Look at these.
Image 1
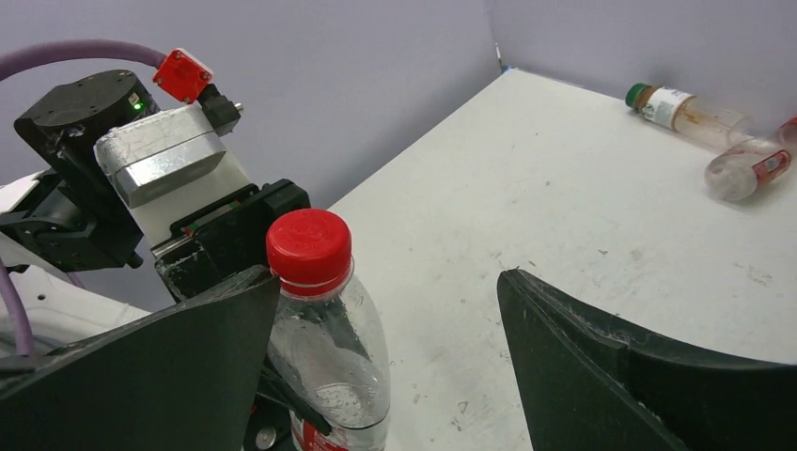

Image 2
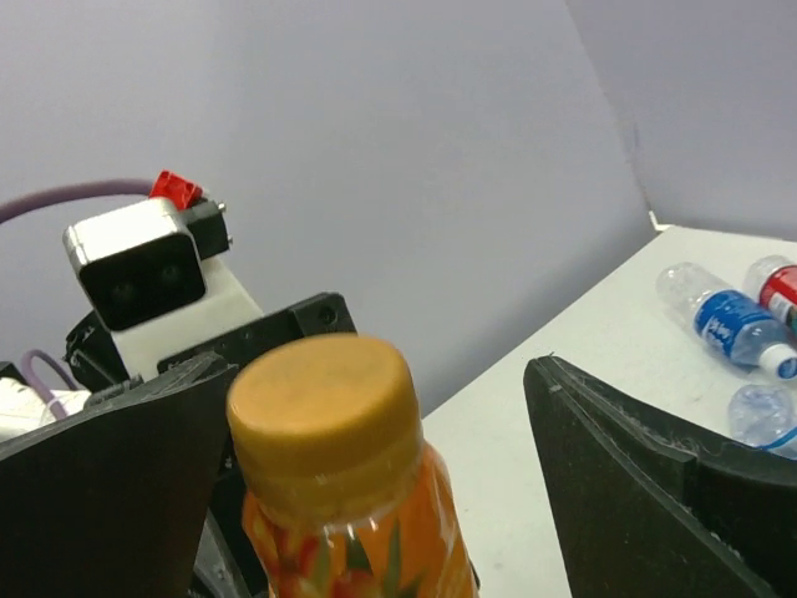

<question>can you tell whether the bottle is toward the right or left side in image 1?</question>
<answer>Right.</answer>
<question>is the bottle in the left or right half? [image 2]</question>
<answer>Right.</answer>
